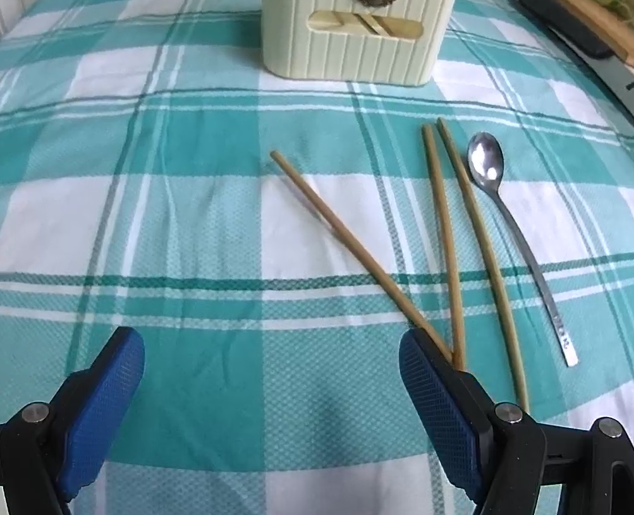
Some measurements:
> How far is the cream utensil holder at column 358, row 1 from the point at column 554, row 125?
It comes to 24.2 cm.
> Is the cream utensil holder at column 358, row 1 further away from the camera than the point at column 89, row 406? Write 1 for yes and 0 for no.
1
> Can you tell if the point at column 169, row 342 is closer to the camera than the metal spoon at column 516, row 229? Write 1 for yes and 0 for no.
1
